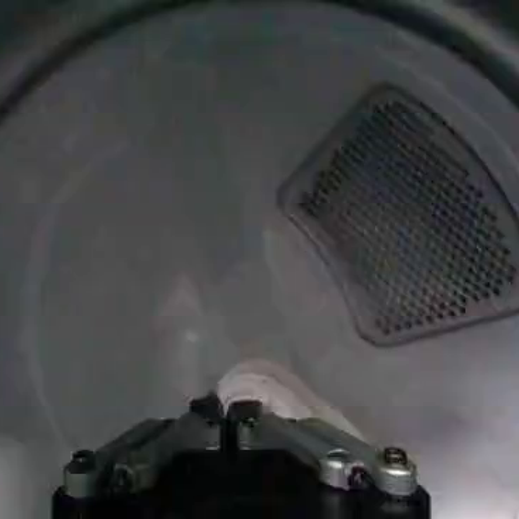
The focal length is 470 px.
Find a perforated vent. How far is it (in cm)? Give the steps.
Position in the image: (406, 213)
Endpoints: (342, 118), (469, 323)
Span in the image = √((469 − 342)² + (323 − 118)²) = 241 px
Physical span ≈ 22.3 cm
Depth = focal length × physical span ÷ span in the image = 470 × 22.3 ÷ 241 = 43.5 cm
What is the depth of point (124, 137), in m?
0.451
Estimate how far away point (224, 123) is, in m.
0.451
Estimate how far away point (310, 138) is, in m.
0.457
